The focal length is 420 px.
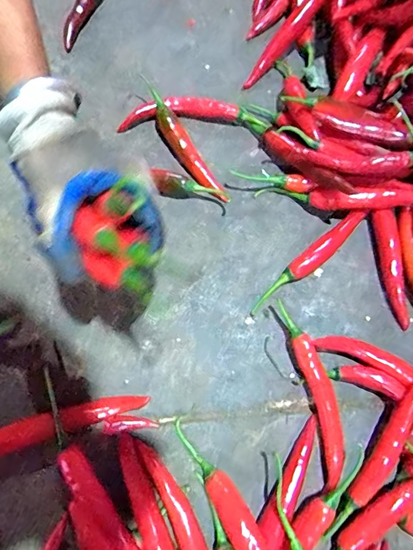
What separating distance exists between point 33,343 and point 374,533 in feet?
1.051

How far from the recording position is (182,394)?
1.199ft

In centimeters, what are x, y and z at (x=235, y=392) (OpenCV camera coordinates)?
(2.5, 10.2, 36.7)

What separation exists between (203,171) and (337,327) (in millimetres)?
193

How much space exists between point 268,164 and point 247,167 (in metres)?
0.021

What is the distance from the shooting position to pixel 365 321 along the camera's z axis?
1.266ft

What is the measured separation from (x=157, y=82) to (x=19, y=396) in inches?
13.19

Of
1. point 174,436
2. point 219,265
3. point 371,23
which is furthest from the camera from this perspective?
point 371,23

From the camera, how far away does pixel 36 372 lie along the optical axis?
368mm

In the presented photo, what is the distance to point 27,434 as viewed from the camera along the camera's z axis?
342mm

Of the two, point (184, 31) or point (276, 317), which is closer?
point (276, 317)

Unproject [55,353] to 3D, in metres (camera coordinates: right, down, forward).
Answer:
(-0.133, 0.069, 0.373)

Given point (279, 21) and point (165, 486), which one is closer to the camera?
point (165, 486)

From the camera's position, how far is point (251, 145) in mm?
430

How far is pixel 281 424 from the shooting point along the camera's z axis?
1.183 ft

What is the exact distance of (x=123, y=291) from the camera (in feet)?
1.265

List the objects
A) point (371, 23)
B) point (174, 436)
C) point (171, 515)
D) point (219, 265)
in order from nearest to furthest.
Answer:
point (171, 515) → point (174, 436) → point (219, 265) → point (371, 23)

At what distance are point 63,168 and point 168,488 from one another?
250 mm

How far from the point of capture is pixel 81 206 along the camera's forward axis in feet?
0.871

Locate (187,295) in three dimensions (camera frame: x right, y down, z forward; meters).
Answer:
(-0.017, 0.019, 0.388)

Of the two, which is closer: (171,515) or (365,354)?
(171,515)

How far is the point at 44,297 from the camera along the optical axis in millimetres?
384

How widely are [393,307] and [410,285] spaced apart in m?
0.026
